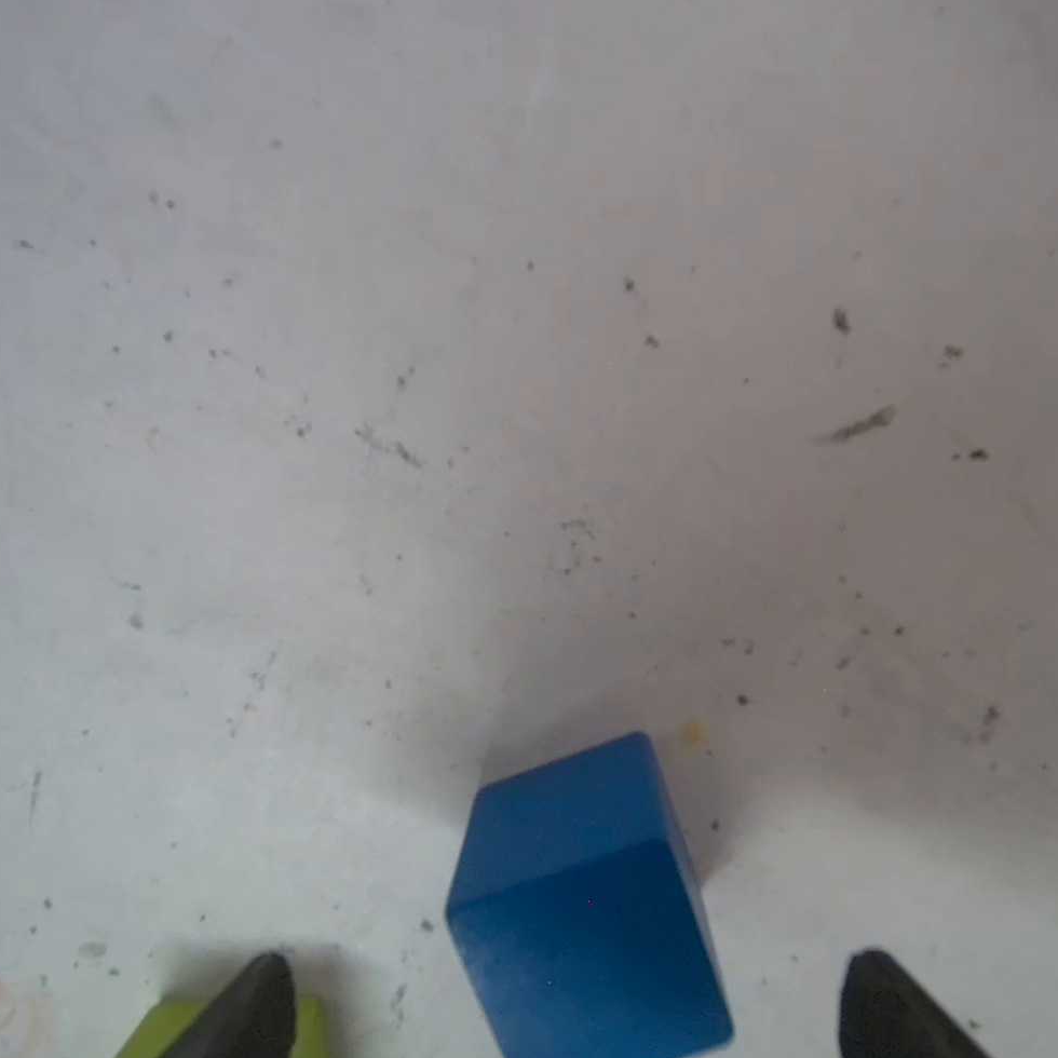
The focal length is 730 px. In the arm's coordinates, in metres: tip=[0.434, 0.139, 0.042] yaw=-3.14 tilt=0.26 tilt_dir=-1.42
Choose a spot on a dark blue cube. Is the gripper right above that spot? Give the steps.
Dark blue cube: pixel (584, 926)
Spot straight below the gripper: (559, 998)
Error right in the image: about 0.003 m
Error up in the image: about 0.011 m
Image right, in the arm's axes = (cos(yaw), sin(yaw)) = (cos(-3.14), sin(-3.14)) = (-1.000, -0.002)
Image up, in the arm's axes = (-sin(yaw), cos(yaw)) = (0.002, -1.000)
Move = error right * image right + error up * image up = 0.003 * (-1.000, -0.002) + 0.011 * (0.002, -1.000) = (-0.003, -0.011) m
Goal = tip + move = (0.434, 0.139) + (-0.003, -0.011) = (0.431, 0.128) m
Length of the move = sqrt((-0.003)^2 + (-0.011)^2) = 0.011 m
Lined up (within 0.02 m)? 0.011 < 0.02, so yes
